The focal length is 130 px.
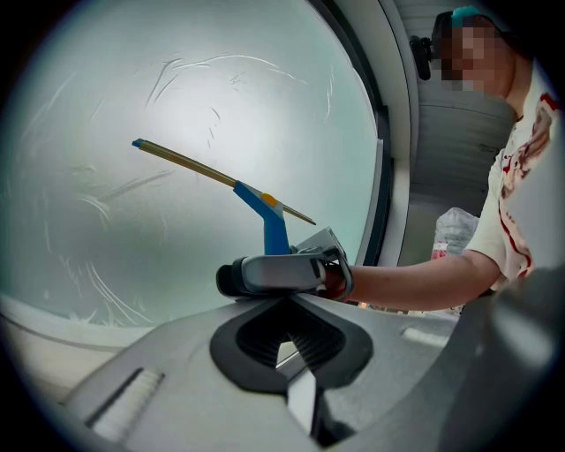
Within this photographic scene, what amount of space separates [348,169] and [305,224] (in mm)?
331

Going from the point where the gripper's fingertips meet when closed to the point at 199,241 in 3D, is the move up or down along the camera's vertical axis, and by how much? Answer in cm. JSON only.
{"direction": "up", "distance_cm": 3.4}

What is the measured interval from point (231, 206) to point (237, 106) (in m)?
0.156

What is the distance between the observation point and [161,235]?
0.421 feet

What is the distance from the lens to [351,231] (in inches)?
25.69

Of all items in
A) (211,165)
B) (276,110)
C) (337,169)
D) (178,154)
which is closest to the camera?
(178,154)

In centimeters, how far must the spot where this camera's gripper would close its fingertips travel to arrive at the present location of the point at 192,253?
14.4

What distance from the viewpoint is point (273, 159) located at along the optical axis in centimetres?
22.4

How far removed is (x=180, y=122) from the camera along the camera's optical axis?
112 mm

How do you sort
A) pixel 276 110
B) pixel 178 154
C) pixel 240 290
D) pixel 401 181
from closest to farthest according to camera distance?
pixel 240 290 < pixel 178 154 < pixel 276 110 < pixel 401 181

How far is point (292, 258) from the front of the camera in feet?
0.337

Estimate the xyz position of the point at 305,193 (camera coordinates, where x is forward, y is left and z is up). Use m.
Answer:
(0.309, -0.054, 0.080)

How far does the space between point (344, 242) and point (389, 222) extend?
1410mm

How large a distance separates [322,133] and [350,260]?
741mm

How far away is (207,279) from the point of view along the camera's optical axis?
0.183 metres

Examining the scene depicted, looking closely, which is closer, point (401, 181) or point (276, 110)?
point (276, 110)

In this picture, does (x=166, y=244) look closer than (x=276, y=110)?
Yes

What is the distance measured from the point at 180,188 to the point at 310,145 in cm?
28.5

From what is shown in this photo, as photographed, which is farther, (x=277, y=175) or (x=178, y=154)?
(x=277, y=175)

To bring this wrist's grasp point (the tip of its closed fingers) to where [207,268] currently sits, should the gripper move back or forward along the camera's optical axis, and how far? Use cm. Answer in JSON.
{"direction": "forward", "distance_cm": 7.1}

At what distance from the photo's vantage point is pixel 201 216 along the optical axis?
0.162 meters

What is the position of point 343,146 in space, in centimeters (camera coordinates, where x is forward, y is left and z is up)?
(41.7, -22.0, 29.3)

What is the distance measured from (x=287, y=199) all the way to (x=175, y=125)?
0.727 ft

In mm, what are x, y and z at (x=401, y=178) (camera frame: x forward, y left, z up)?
(1448, -1659, 684)

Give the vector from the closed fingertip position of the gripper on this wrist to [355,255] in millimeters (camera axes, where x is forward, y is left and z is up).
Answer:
(730, -487, -142)

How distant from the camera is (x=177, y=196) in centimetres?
13.5

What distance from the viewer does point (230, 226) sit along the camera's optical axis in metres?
0.196
